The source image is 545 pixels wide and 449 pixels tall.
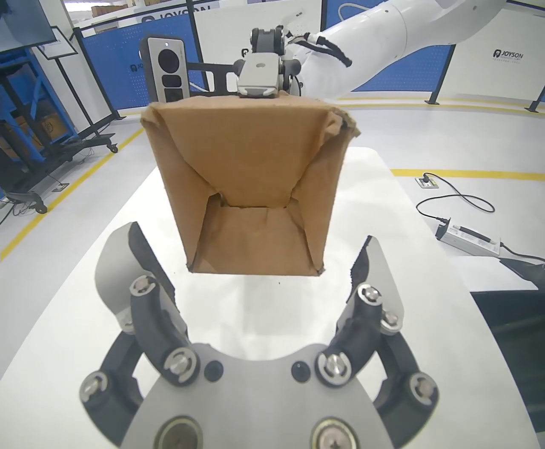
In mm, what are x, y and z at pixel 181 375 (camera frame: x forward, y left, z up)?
(55, 22, -41)

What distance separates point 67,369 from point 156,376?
0.11 meters

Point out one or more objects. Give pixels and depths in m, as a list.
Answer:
- carton (256, 179): 0.092 m

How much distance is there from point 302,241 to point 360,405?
0.07 m

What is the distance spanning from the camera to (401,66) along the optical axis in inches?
85.72

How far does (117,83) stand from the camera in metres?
2.58

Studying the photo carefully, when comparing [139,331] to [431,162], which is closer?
[139,331]

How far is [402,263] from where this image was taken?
0.30 metres

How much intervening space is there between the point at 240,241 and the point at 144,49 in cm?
18.6

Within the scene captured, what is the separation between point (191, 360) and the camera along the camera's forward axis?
0.193 ft

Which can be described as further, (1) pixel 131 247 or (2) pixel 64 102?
(2) pixel 64 102

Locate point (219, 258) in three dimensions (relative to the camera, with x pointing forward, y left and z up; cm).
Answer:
(11.5, 2.3, -1.7)

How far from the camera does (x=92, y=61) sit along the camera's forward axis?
2.40 m

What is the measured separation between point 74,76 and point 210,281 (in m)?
3.48

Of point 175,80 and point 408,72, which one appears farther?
point 408,72

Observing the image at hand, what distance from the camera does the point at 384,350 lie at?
72 mm

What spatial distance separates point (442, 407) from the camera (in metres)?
0.18

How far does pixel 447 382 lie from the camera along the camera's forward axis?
7.55 inches
